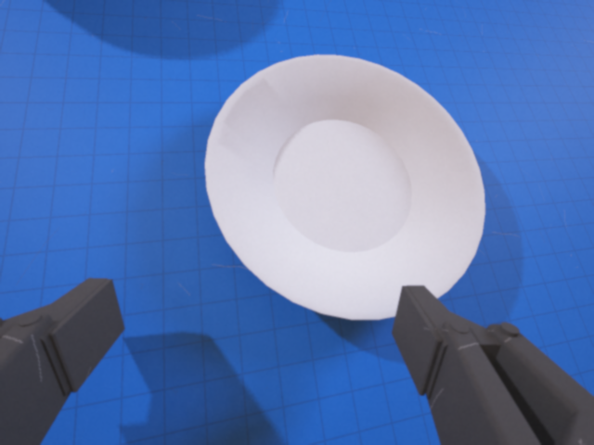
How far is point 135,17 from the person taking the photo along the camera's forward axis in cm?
16.2

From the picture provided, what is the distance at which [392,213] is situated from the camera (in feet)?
0.481

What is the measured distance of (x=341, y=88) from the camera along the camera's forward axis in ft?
0.511

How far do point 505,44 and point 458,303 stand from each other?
0.693ft

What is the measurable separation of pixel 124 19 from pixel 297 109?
117mm

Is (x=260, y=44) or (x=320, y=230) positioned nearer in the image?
(x=320, y=230)

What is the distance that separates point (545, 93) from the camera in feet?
0.671

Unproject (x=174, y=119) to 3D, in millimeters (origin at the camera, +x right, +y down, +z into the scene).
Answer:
(-65, -55, 146)

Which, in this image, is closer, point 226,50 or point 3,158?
point 3,158

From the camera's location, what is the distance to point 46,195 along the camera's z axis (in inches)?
4.87

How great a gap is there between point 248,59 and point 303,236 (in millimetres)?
116

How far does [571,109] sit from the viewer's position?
204 mm

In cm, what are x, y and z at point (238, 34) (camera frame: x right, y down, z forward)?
(-3.7, -11.8, 17.1)

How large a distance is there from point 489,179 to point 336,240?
112mm

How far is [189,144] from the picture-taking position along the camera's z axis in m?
0.143

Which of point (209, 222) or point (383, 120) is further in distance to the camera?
point (383, 120)

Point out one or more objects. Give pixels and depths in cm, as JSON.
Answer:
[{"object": "plate", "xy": [343, 185], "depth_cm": 14.7}]

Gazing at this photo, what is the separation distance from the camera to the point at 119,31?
15.7cm
